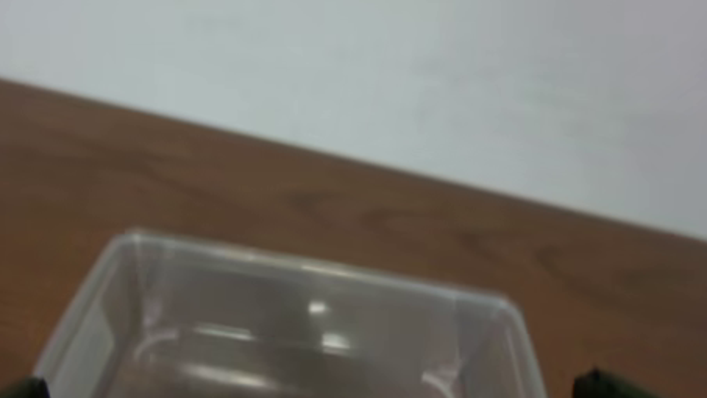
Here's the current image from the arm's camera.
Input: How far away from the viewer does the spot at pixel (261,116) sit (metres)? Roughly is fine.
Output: 0.63 metres
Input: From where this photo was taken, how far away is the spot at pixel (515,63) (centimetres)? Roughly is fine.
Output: 55 centimetres
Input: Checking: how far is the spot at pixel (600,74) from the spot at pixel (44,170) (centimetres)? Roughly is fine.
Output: 60 centimetres
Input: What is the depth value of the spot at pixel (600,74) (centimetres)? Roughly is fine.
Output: 55 centimetres
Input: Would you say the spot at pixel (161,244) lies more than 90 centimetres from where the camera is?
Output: No
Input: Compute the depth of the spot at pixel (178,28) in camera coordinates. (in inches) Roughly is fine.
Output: 22 inches
